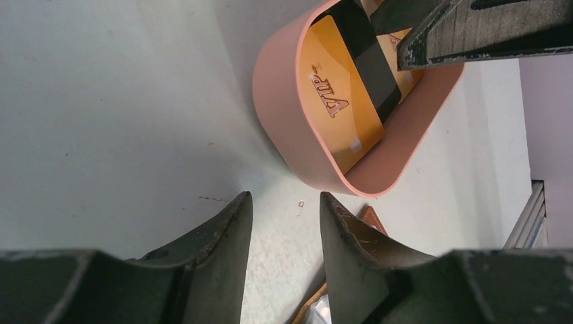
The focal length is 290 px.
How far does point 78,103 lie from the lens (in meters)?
0.11

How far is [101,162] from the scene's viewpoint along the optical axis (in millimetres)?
112

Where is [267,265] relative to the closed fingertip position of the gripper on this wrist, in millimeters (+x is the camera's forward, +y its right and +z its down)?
(12, -10, 40)

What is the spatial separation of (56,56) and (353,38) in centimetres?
15.2

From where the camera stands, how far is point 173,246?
0.08 m

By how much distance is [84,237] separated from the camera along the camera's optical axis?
109 millimetres

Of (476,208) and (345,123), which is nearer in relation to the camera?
(345,123)

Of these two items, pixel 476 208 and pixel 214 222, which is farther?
pixel 476 208

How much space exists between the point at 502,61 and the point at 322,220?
0.46 metres

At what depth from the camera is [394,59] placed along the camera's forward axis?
211 mm

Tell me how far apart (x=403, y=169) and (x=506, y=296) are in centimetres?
13.9

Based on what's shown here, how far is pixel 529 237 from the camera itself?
0.51 meters

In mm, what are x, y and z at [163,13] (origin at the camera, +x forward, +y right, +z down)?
(126, -54, -66)

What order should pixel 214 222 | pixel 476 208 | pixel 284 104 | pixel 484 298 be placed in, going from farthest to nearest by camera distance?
pixel 476 208 → pixel 284 104 → pixel 214 222 → pixel 484 298

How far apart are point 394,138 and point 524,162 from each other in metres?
0.46

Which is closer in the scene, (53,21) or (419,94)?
(53,21)

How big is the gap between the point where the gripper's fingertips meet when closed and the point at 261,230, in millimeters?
25

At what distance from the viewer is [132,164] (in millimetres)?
119

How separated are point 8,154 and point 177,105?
6.0 centimetres

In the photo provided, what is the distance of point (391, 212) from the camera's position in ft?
0.79

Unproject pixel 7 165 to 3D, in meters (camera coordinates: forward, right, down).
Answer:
(0.096, -0.093, 0.001)

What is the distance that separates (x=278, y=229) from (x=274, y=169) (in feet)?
0.11

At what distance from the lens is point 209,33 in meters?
0.14

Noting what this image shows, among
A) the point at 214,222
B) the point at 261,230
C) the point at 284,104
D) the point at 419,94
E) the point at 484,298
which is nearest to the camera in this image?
the point at 484,298

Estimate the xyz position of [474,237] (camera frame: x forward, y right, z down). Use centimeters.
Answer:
(35.9, 23.3, 9.2)

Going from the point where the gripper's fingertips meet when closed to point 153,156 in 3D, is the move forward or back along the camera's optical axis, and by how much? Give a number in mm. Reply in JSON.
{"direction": "back", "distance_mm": 25}

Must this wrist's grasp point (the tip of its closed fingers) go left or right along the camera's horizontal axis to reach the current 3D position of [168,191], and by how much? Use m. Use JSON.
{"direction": "left", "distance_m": 0.051}
